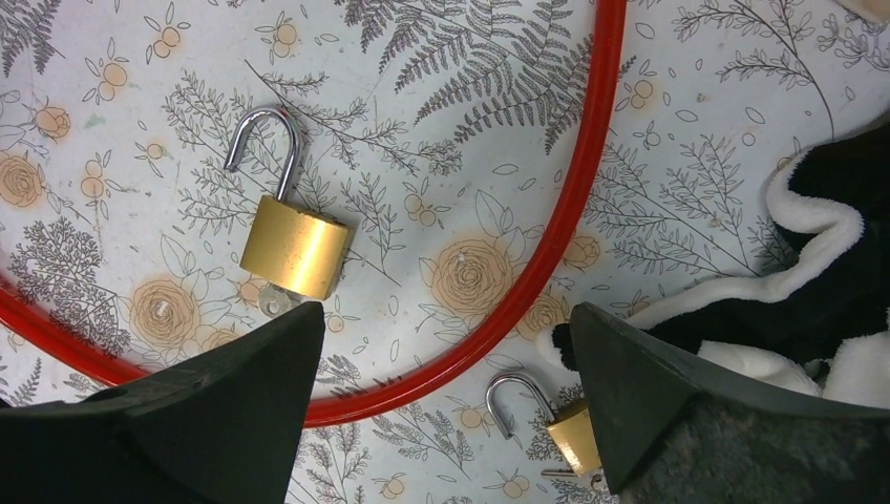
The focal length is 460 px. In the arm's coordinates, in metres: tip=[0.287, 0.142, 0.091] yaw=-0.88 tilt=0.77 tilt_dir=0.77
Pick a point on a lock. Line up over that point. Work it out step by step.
Lock: at (298, 242)
Going straight down, the gripper lands at: (461, 273)
Gap right in the picture ≈ -0.078 m
Gap up in the picture ≈ 0.018 m
Picture right, in the arm's axes = (cos(yaw), sin(yaw)) = (cos(-0.88), sin(-0.88)) = (0.637, -0.771)
Picture up, in the arm's axes = (-sin(yaw), cos(yaw)) = (0.771, 0.637)
Move = gap right × picture right + gap up × picture up = -0.078 × (0.637, -0.771) + 0.018 × (0.771, 0.637) = (-0.036, 0.072) m
Goal = tip + move = (0.287, 0.142) + (-0.036, 0.072) = (0.251, 0.214) m
Length of the move = √((-0.036)² + 0.072²) = 0.080 m
Already lined up (within 0.02 m)? 0.080 ≥ 0.02, so no
